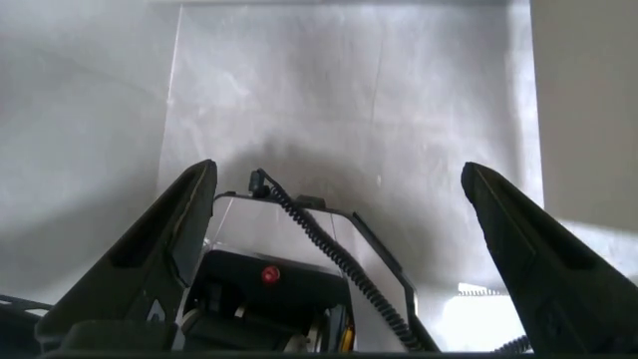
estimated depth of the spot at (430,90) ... 0.678 metres.
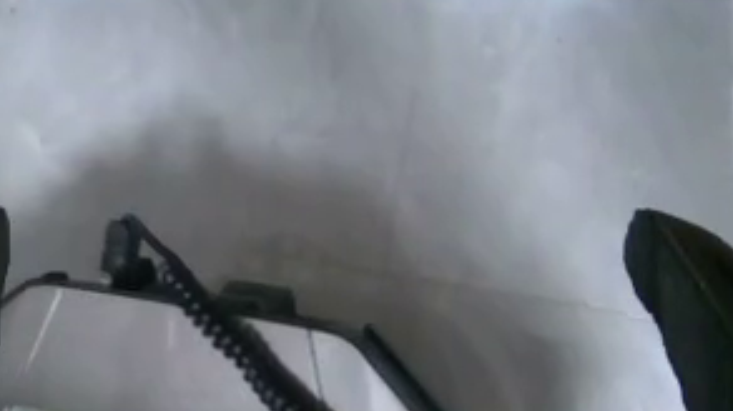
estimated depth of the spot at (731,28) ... 0.666 metres.
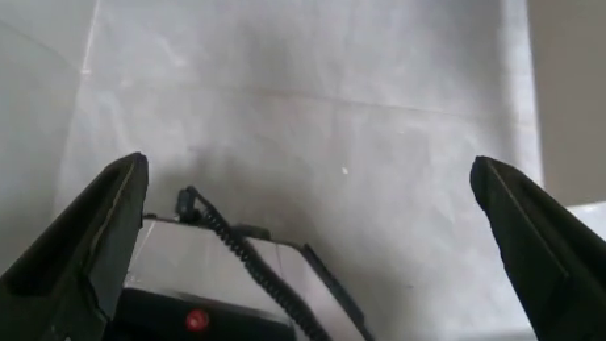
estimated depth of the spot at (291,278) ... 0.508 metres.
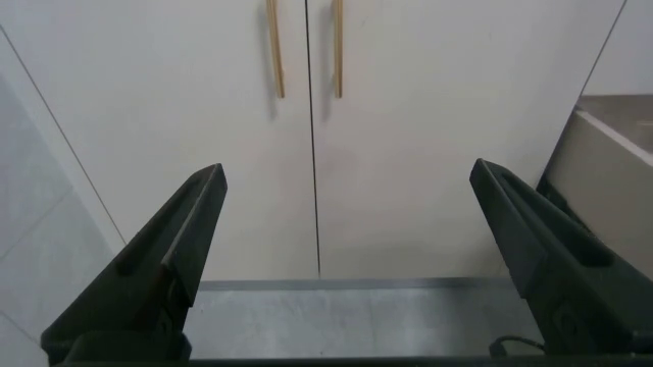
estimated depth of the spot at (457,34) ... 0.412 metres.
